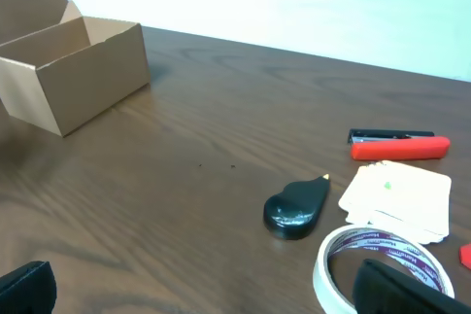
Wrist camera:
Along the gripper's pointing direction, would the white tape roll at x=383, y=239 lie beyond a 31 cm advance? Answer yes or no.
No.
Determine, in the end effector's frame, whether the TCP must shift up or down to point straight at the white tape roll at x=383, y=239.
The gripper should go down.
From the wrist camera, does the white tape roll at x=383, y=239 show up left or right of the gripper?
Right.
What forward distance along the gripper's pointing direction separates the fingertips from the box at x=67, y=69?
Approx. 0.345 m.
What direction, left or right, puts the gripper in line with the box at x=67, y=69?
Looks like left.
